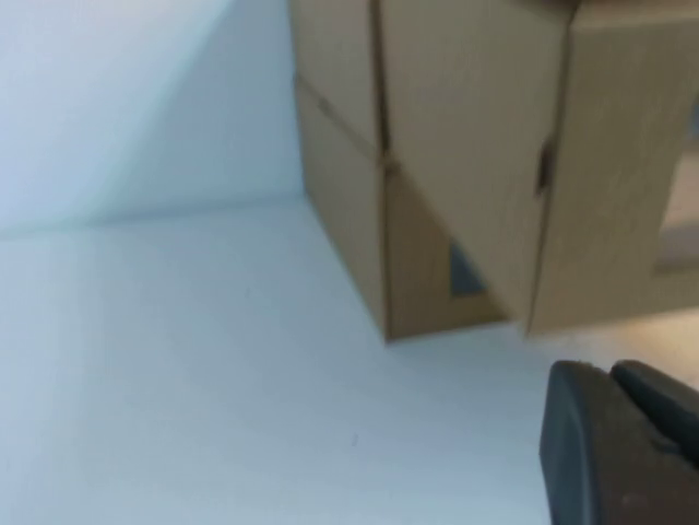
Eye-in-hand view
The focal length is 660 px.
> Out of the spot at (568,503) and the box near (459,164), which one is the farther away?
The box near (459,164)
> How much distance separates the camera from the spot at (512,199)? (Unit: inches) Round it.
9 inches
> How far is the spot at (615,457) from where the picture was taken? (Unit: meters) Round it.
0.08 meters
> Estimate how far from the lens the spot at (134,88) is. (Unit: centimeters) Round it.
60 centimeters
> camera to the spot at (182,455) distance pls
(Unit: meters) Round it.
0.39 meters
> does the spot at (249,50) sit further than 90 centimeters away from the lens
No
